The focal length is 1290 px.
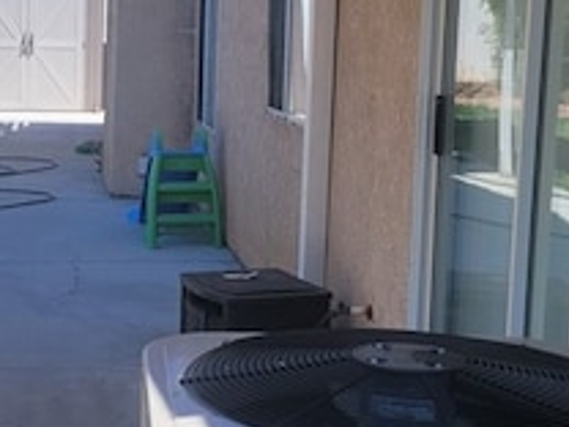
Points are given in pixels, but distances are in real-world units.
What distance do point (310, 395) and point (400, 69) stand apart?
2652 millimetres

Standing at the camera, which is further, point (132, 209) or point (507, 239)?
point (132, 209)

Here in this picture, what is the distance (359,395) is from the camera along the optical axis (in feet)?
5.67

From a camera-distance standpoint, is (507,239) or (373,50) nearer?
(507,239)

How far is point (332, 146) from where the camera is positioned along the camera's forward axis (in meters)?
5.22

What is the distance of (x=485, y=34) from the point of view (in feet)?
12.0

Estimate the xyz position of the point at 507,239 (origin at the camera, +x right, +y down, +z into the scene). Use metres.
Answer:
(0.58, 0.07, 3.51)

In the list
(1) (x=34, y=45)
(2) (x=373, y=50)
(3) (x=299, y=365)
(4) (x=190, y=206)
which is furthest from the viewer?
(1) (x=34, y=45)

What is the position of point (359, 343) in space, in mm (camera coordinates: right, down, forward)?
(113, 201, 2039)

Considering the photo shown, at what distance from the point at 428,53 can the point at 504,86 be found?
1.71 ft

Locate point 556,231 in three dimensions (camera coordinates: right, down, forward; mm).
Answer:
(632, 42, 3177)

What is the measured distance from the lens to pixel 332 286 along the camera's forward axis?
528cm

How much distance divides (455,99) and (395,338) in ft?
6.35

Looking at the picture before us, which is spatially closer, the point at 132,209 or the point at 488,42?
the point at 488,42

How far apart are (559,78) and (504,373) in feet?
4.71

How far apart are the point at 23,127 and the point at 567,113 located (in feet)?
49.4

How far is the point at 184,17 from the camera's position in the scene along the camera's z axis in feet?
34.6

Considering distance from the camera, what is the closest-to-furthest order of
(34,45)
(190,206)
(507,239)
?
1. (507,239)
2. (190,206)
3. (34,45)

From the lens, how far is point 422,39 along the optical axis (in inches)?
159

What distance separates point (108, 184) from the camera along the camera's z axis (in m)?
11.3

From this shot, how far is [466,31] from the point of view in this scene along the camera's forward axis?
3.82 metres

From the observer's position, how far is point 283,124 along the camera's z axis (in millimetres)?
6831

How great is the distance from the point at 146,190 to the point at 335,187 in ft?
13.0
